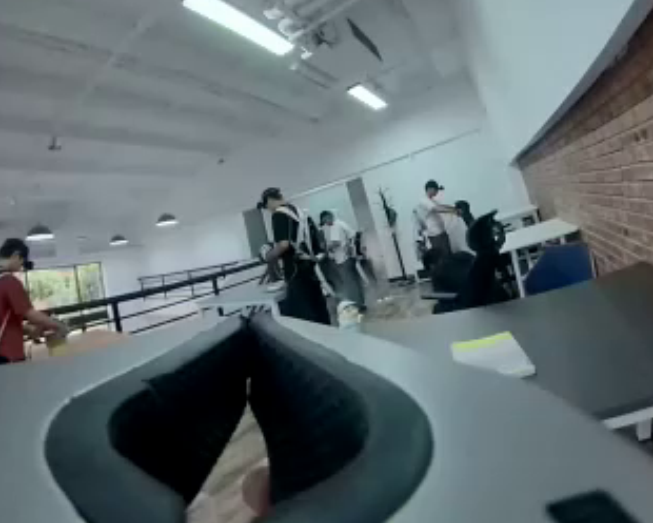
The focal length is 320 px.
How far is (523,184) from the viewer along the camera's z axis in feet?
16.80

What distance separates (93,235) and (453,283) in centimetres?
629.4

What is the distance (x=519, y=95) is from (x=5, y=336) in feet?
12.38

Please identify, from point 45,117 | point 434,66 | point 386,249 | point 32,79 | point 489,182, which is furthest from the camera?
point 386,249

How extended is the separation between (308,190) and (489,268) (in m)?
5.23

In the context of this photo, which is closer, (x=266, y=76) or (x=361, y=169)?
(x=266, y=76)

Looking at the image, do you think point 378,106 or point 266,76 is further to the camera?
point 378,106

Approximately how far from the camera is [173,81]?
10.458ft

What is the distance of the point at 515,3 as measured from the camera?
1056mm

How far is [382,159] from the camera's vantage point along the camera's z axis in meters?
6.16

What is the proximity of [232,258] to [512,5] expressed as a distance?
19.342 ft

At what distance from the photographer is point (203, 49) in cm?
292.6

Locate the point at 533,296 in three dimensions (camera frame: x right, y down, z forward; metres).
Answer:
(0.875, 0.184, 1.339)

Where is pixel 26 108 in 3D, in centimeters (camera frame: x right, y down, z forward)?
(-409.3, -185.2, 280.3)

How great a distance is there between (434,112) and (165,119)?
4.84 metres

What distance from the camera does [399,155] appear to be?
599.4 centimetres

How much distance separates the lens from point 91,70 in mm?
2627

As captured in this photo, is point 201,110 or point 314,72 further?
point 201,110

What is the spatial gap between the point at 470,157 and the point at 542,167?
267.6cm

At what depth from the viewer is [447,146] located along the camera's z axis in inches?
219.26

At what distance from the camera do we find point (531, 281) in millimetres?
1853

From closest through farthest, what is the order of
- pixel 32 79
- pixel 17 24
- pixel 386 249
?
pixel 17 24 < pixel 32 79 < pixel 386 249

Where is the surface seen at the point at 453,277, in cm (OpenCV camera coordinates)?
(108.1, 16.1, 281.3)
